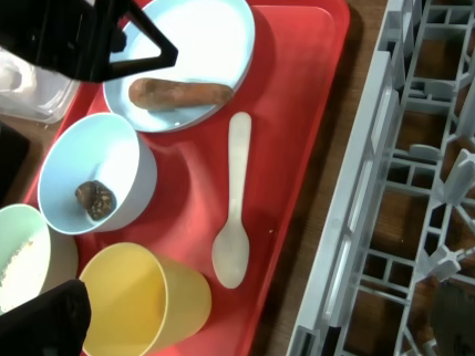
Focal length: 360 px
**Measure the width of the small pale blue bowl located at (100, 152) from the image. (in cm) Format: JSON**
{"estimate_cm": 11.5}

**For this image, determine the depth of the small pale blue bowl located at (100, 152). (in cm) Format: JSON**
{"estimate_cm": 37.1}

